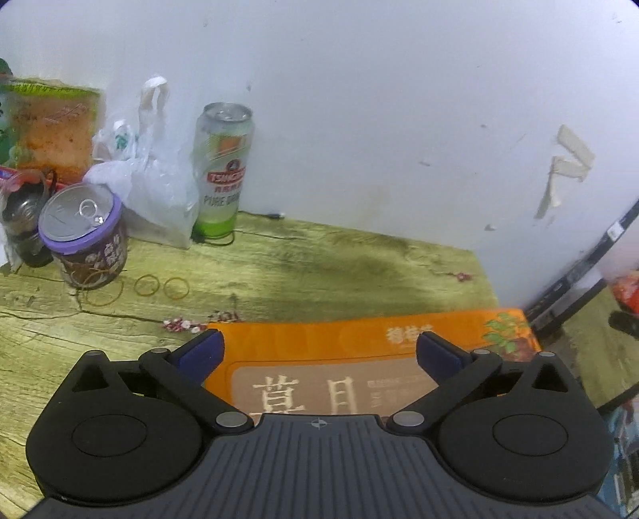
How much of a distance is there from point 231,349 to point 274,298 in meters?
0.12

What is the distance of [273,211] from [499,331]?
342 millimetres

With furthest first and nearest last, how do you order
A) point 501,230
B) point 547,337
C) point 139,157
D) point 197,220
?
point 547,337 > point 501,230 > point 197,220 > point 139,157

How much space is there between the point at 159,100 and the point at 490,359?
286 mm

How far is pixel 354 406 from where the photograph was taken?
225mm

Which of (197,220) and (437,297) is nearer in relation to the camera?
(197,220)

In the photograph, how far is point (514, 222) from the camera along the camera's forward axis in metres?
0.49

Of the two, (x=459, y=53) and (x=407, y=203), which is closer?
(x=459, y=53)

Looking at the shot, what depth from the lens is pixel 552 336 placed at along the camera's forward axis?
69.7cm

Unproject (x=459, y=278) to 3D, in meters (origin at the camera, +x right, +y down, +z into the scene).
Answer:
(0.244, 0.025, 0.482)

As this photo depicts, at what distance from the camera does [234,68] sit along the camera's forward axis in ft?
0.85

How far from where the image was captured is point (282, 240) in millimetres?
404

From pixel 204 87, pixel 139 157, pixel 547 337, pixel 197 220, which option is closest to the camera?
pixel 139 157

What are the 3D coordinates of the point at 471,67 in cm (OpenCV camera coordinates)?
(18.6, -23.9, 27.0)

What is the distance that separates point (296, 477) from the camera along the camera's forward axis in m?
0.04

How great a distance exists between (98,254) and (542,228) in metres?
0.75

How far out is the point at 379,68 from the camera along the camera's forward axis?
0.907ft

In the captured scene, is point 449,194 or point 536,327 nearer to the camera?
point 449,194

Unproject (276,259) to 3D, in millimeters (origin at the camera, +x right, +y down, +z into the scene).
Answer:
(-54, -5, 379)

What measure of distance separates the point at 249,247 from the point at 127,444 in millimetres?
341

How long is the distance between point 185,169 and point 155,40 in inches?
6.13

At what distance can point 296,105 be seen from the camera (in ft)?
1.00

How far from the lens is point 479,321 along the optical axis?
1.009 feet
